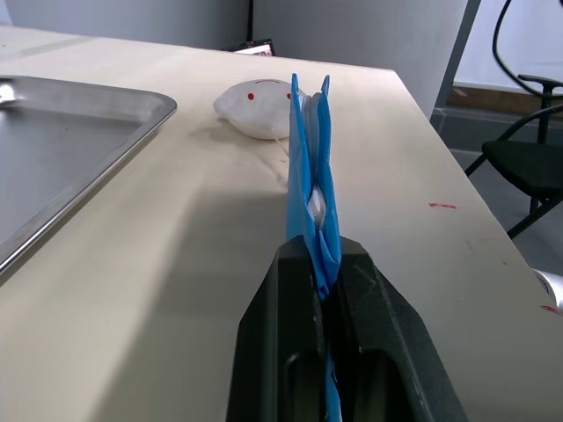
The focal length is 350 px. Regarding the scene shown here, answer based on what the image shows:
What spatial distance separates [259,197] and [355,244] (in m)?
0.161

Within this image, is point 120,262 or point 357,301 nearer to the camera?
point 357,301

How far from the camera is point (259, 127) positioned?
1.004 ft

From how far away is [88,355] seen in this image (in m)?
0.135

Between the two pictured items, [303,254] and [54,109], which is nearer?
[303,254]

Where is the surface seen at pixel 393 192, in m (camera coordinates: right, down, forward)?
(0.084, -0.014, 0.260)

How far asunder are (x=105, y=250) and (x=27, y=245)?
0.035m

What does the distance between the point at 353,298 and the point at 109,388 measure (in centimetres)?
10.8

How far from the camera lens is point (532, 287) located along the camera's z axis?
0.605 feet

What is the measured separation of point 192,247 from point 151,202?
0.181 feet

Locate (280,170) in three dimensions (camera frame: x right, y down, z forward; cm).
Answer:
(-0.2, -3.1, 26.9)

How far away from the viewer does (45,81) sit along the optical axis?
1.133 ft

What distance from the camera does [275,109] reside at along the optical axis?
1.005 ft

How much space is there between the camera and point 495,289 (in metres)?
0.182

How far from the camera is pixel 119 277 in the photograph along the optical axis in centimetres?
17.0

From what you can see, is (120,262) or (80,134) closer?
(120,262)

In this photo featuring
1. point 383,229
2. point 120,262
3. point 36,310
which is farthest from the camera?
point 383,229

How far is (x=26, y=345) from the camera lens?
0.450 feet

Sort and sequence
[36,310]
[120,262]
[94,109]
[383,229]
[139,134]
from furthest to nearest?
1. [94,109]
2. [139,134]
3. [383,229]
4. [120,262]
5. [36,310]

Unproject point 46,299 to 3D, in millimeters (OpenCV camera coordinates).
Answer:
(-107, 40, 156)

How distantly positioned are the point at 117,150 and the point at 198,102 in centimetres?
16.8

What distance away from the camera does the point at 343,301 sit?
66mm

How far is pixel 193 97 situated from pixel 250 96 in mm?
129
